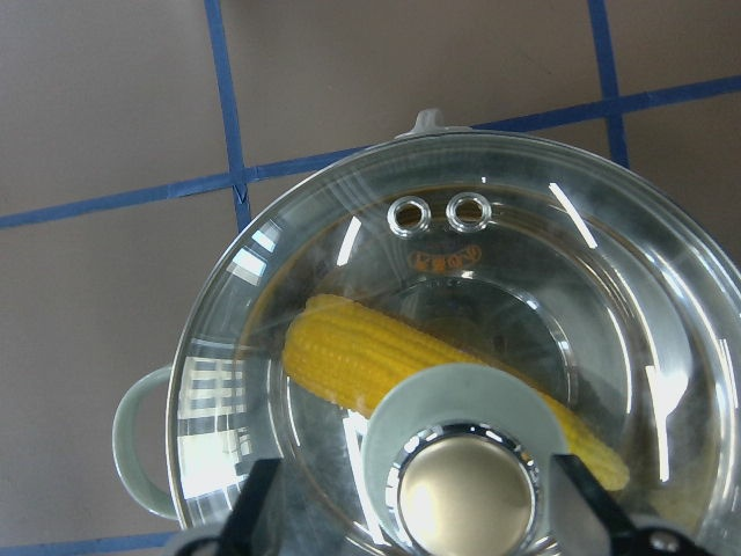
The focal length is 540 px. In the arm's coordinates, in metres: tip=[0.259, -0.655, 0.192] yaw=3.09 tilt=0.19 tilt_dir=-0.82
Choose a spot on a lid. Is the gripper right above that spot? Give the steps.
Lid: pixel (405, 298)
Spot straight below the gripper: (413, 475)
Gap right in the picture ~ -0.012 m
Gap up in the picture ~ 0.053 m
Picture right, in the arm's axes = (cos(yaw), sin(yaw)) = (cos(3.09), sin(3.09)) = (-0.999, 0.052)
Picture up, in the arm's axes = (-sin(yaw), cos(yaw)) = (-0.052, -0.999)
Move = gap right * picture right + gap up * picture up = -0.012 * (-0.999, 0.052) + 0.053 * (-0.052, -0.999) = (0.009, -0.054) m
Goal = tip + move = (0.259, -0.655) + (0.009, -0.054) = (0.268, -0.709) m
Distance to move = sqrt(0.009**2 + (-0.054)**2) = 0.055 m
Lined up (within 0.02 m)? 0.055 >= 0.02, so no
